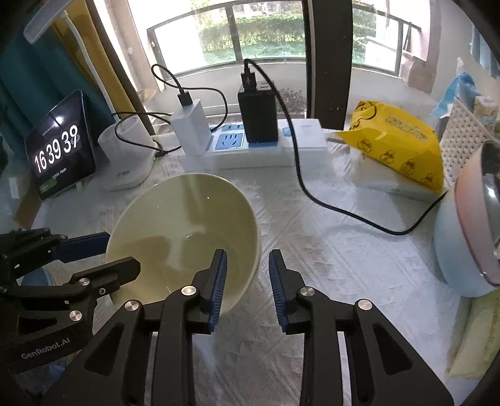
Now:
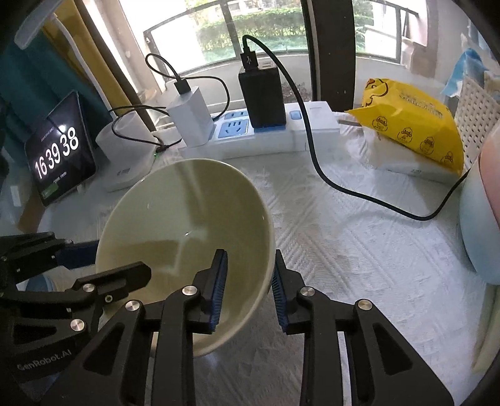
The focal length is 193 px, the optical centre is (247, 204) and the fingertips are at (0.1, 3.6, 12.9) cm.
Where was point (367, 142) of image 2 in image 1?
[352, 160]
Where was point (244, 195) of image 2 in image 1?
[238, 206]
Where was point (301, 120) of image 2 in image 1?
[291, 139]
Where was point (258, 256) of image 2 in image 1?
[247, 259]
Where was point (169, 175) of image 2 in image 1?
[172, 186]
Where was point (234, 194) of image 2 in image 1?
[230, 204]
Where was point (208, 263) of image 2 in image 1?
[208, 263]
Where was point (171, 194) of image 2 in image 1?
[172, 202]
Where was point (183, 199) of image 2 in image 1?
[183, 207]
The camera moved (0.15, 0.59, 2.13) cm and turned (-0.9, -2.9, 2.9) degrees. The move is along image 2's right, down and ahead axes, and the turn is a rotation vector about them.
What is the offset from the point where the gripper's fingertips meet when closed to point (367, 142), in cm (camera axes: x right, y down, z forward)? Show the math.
Same point in image 1: (352, 160)
Lens distortion: too large to triangulate
Depth by eye ≈ 17.3 cm
Right of the camera ≈ 13.2 cm
Down from the camera ≈ -6.8 cm
Offset = (right, down, depth) - fingertips = (13.2, -6.8, 17.3) - (0.1, 3.6, 12.9) = (13.1, -10.4, 4.4) cm
If I closed now, would that point be between the fingertips? no
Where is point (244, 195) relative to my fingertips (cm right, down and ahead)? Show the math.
Same point in image 1: (238, 206)
Lens distortion: small
Without the rotation = (238, 206) rotated by (0.9, 2.9, -2.9) degrees = (248, 203)
Disparity in y = 203 - 195 = 8 px, too small to triangulate
Depth by eye ≈ 11.7 cm
Right of the camera = (x - centre x) × depth / focal length = (244 - 247) × 11.7 / 193 = -0.2 cm
Down from the camera = (y - centre y) × depth / focal length = (195 - 204) × 11.7 / 193 = -0.5 cm
Offset = (right, down, depth) - fingertips = (-0.2, -0.5, 11.7) - (0.1, 3.6, 12.9) = (-0.3, -4.1, -1.2) cm
If I closed now, would that point be between the fingertips? no
